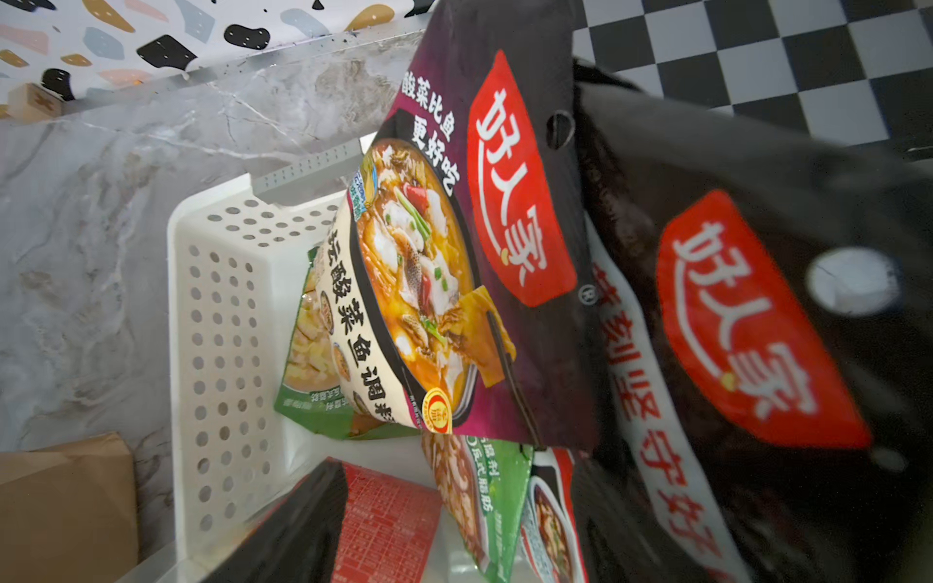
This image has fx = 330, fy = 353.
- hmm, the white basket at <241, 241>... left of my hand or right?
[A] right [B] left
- [B] left
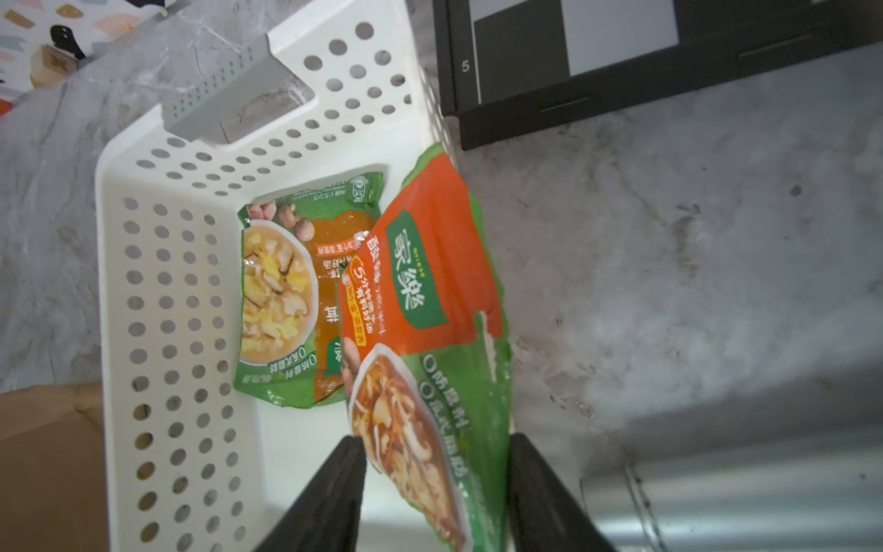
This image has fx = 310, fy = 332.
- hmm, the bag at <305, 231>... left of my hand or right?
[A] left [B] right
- [A] left
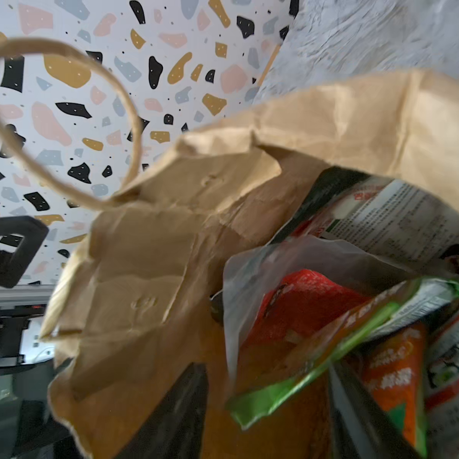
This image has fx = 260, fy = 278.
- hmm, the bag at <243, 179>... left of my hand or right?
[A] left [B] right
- [A] left
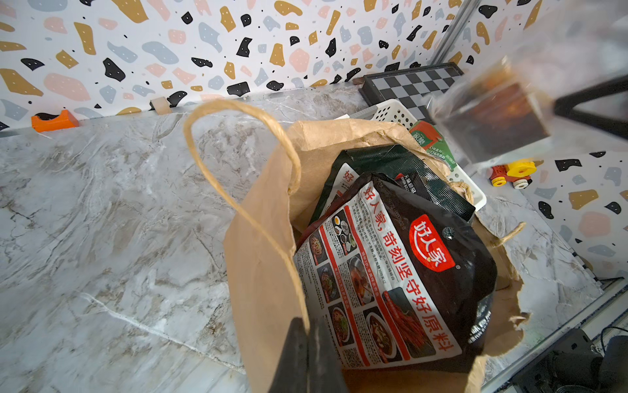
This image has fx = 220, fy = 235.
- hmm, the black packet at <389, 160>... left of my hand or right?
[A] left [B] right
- [B] right
